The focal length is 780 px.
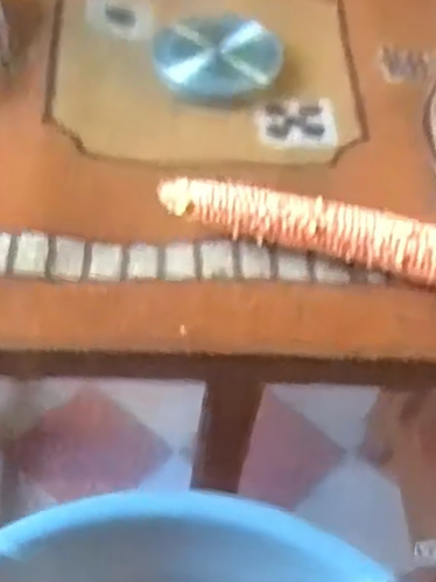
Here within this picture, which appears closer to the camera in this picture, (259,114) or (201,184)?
(201,184)

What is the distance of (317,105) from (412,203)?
136 millimetres

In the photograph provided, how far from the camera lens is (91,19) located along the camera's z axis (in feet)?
2.413

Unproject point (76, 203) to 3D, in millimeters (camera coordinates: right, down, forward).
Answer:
(-106, -63, 597)

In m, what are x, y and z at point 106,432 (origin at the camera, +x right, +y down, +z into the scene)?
(-0.172, 0.216, 1.182)

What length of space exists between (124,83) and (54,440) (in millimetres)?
628

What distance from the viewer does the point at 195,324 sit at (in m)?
0.513

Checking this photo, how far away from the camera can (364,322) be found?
536mm

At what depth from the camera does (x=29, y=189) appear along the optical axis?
596 millimetres

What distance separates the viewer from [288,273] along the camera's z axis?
56.1 cm

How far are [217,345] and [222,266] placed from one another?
68 mm

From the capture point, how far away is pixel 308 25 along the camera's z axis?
772 mm

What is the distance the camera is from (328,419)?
4.041ft

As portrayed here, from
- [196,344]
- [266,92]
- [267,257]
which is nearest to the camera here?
[196,344]

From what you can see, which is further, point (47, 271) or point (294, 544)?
point (47, 271)

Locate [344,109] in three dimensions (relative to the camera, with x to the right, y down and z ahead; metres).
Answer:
(0.101, -0.144, 0.703)

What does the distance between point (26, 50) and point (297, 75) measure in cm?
23.1

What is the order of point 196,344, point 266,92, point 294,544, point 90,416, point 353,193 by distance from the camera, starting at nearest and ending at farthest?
point 294,544 < point 196,344 < point 353,193 < point 266,92 < point 90,416

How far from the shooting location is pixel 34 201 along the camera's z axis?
0.591 metres

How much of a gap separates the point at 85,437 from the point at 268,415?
0.293 meters

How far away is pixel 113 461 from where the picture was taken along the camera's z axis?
1188 millimetres

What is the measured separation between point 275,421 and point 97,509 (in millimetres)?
844

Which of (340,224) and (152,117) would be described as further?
(152,117)
